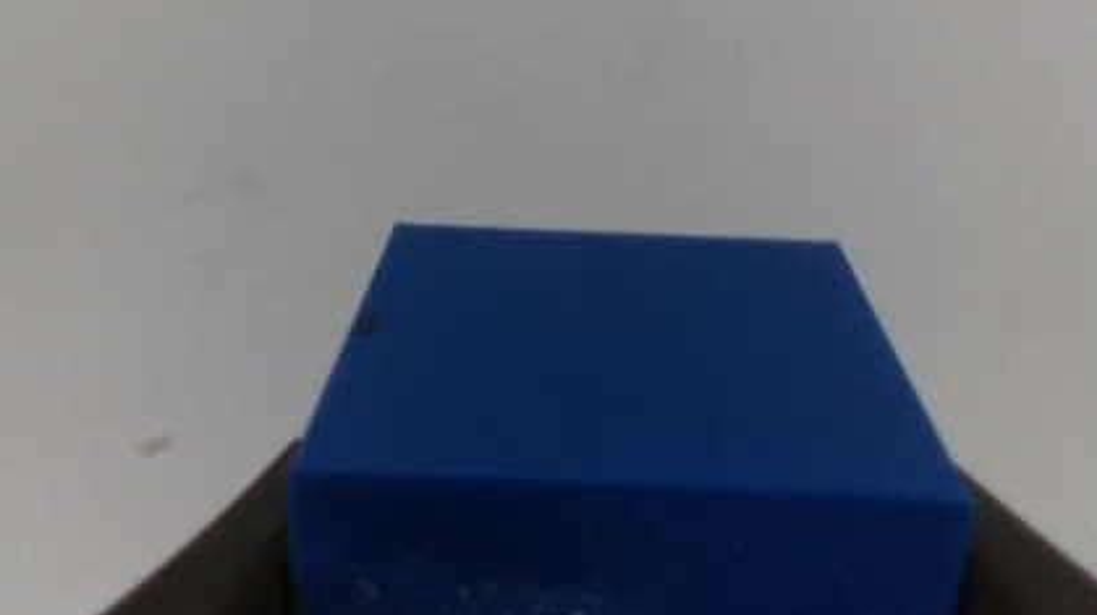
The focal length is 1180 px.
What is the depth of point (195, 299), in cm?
24.0
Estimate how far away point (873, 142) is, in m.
0.234
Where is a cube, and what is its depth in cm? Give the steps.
Position in the image: (624, 451)
Edge pixels: (297, 456), (949, 456)
Apparent size = 949 - 297 = 652 px
Actual size ≈ 5.3 cm
Distance = focal length * actual size / apparent size = 1180 * 5.3 / 652 = 9.6 cm
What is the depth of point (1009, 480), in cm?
24.5
